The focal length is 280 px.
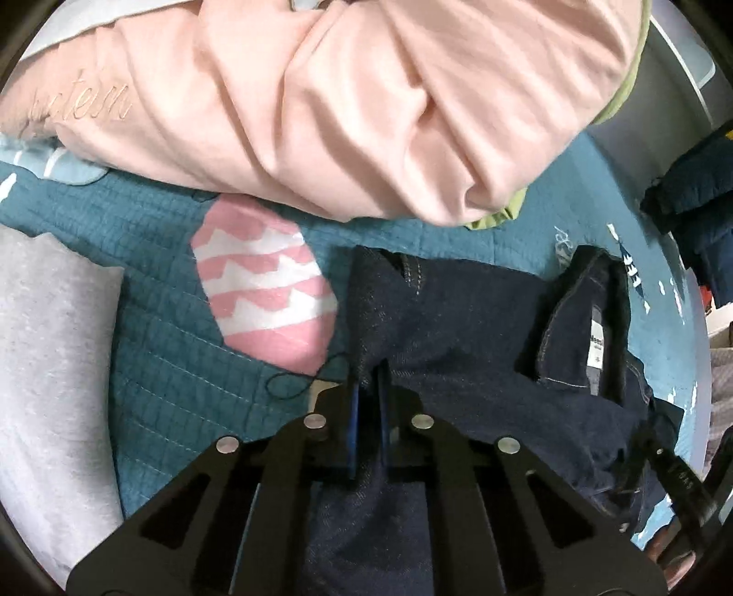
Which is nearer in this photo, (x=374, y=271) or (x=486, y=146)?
(x=486, y=146)

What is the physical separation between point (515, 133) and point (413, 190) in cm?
4.6

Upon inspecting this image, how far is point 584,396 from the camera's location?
17.7 cm

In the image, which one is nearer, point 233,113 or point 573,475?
point 233,113

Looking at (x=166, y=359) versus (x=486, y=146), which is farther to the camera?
(x=166, y=359)

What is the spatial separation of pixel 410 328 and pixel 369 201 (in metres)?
0.065

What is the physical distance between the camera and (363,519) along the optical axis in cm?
9.5

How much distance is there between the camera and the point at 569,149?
362mm

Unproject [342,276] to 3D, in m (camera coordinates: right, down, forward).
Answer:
(-0.014, -0.012, 0.157)

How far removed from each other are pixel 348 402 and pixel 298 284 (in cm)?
8.1

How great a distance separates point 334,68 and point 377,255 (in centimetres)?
9.0

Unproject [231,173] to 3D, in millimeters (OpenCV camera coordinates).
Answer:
(-60, -55, 105)

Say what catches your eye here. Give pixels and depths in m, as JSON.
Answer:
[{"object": "dark denim jacket", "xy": [458, 321], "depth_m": 0.158}, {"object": "teal quilted bedspread", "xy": [161, 367], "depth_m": 0.112}, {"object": "pink sweatshirt", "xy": [321, 101], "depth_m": 0.080}, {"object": "white label", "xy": [596, 344], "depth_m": 0.203}]

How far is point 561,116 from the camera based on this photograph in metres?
0.069

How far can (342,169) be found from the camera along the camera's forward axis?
10.0 centimetres

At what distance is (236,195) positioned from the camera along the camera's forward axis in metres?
0.150

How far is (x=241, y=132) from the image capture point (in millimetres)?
91

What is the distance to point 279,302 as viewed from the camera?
142mm
